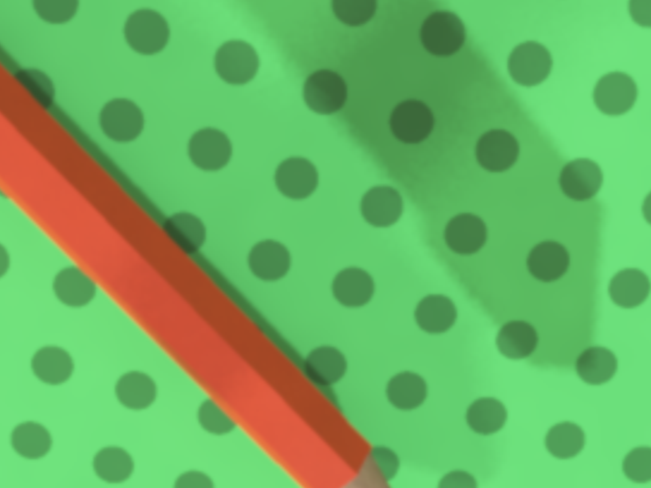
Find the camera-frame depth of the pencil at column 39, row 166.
12 cm
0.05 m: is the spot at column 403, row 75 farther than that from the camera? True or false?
true
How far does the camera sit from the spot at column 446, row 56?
13 cm
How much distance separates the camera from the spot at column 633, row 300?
13 cm
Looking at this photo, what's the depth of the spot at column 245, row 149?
13 cm
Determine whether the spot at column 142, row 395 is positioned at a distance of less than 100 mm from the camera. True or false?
false
